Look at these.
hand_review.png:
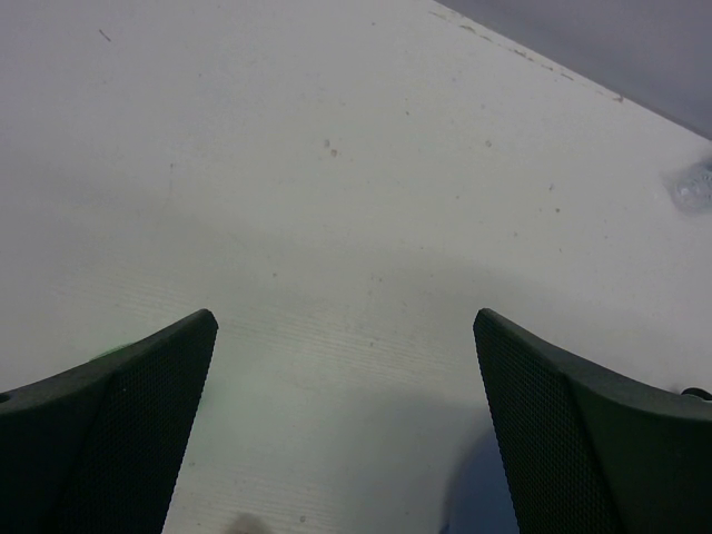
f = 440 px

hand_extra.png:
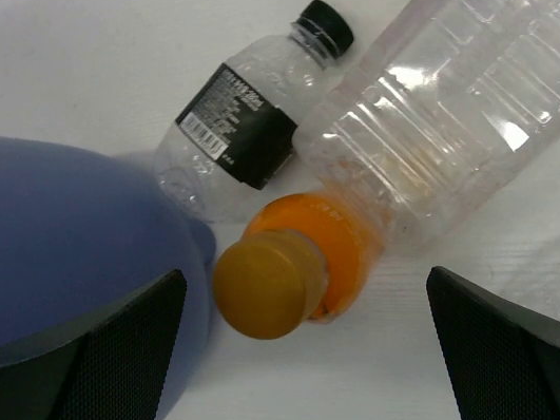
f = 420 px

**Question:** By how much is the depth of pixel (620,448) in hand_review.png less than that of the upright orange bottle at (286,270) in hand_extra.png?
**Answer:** 3.2 inches.

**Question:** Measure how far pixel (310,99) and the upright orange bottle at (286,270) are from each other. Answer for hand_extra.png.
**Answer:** 4.6 inches.

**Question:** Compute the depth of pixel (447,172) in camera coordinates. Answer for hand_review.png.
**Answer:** 17.7 inches.

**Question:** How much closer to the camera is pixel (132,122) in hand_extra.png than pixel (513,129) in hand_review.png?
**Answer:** 7.3 inches.

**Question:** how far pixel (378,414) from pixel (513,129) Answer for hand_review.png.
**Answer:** 13.8 inches.

